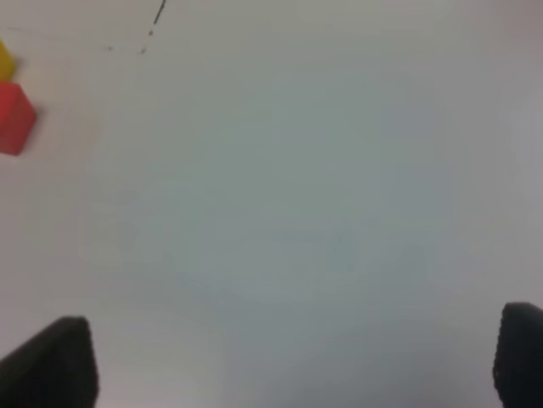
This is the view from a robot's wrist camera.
### Project the fingertip-to-red cube seen at (14, 117) vector onto the approach axis: how long is it?
25.4 cm.

### How far do the fingertips need to slide left or right to match up with the red cube seen at (14, 117)?
17.9 cm left.

